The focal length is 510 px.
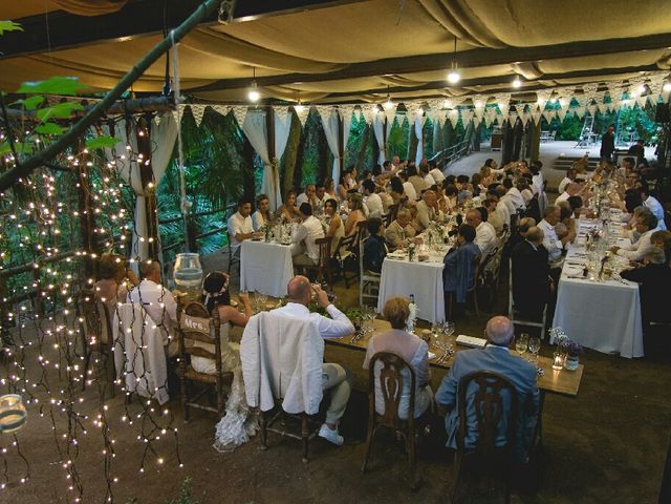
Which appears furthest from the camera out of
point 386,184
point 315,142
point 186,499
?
point 315,142

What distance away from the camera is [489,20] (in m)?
3.29

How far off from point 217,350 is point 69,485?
4.44 feet

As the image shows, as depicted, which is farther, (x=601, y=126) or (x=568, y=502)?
(x=601, y=126)

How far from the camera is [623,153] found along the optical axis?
20016 millimetres

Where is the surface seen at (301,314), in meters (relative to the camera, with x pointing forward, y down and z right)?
(3.59, 0.44, -0.24)

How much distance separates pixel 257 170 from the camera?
12.7 metres

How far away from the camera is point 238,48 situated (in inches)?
155

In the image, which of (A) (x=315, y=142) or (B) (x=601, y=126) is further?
(B) (x=601, y=126)

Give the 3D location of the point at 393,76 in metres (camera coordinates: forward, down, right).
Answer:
(6.80, -2.36, 0.78)

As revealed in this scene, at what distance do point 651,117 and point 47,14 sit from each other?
18.7 m

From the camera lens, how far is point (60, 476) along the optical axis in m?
3.69

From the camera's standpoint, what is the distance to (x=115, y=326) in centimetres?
457

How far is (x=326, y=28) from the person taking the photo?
132 inches

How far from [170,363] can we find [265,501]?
76.0 inches

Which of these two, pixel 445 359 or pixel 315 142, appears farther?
pixel 315 142

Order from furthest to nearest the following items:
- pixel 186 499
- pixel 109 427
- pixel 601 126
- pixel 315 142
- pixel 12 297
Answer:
pixel 601 126 → pixel 315 142 → pixel 12 297 → pixel 109 427 → pixel 186 499

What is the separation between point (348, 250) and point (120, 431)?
4491mm

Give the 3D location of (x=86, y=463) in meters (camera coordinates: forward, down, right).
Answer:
(3.81, 1.59, -1.87)

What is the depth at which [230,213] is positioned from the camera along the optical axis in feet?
36.0

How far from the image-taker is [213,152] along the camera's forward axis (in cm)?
981

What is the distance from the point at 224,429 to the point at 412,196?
780 centimetres

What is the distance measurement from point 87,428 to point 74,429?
0.12 m
